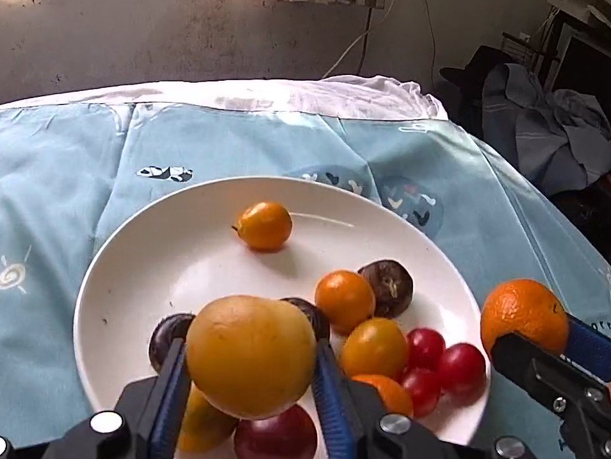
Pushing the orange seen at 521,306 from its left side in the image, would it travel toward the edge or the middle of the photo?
The edge
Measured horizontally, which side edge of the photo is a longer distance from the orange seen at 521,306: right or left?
Left
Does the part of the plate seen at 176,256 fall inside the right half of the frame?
No
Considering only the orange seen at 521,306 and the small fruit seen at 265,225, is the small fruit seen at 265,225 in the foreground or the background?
The background
